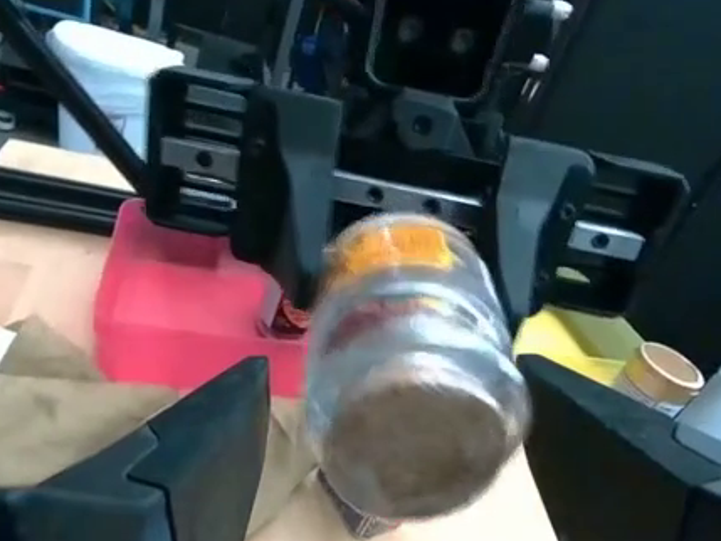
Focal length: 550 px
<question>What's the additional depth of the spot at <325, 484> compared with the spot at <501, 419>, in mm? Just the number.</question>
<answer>315</answer>
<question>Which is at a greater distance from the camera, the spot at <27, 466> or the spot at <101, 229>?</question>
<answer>spot at <101, 229></answer>
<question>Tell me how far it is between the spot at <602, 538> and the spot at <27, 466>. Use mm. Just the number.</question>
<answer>344</answer>
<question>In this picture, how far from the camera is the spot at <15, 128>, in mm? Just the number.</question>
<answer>2441</answer>
